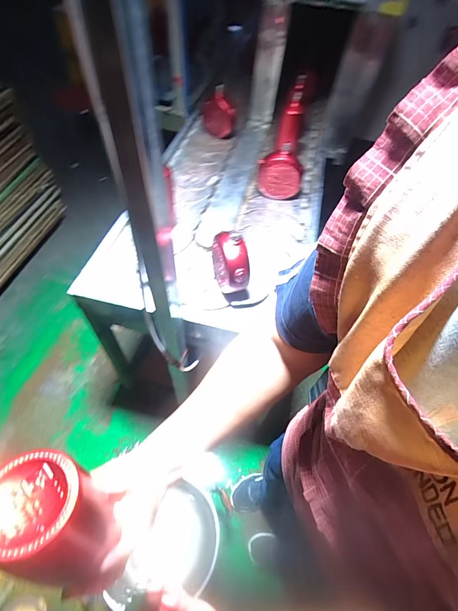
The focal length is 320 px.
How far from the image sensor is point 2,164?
1271mm

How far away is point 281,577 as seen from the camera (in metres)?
0.958

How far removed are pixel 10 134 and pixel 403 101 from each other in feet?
5.126

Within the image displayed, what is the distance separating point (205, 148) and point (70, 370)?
1022 mm

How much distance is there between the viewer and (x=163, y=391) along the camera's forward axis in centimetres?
125.5

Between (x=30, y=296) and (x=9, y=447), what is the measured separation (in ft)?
2.208

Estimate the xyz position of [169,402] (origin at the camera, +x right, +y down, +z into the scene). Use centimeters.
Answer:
(-24.2, 39.3, 129.0)

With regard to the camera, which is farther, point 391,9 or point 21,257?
point 21,257

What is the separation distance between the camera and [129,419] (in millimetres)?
1208

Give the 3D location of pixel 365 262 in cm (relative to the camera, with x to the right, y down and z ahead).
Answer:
(9.0, -2.9, 21.1)

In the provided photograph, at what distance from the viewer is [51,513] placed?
0.226 meters

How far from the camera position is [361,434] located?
0.216 meters

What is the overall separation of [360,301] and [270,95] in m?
1.351

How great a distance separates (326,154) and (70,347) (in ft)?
4.338

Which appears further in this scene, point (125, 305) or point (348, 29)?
point (348, 29)

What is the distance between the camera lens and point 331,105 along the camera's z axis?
124.8 cm

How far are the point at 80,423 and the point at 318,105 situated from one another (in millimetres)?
1511

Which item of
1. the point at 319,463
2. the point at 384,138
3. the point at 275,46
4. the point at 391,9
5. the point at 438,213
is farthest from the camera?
the point at 275,46

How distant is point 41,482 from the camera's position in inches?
9.44

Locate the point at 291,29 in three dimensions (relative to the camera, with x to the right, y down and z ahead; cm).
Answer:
(21.8, -96.9, 112.0)

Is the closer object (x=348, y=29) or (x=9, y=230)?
(x=348, y=29)

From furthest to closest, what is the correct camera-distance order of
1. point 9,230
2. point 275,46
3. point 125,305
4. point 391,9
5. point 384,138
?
point 9,230, point 275,46, point 391,9, point 125,305, point 384,138

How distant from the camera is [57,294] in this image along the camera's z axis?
148.9 cm
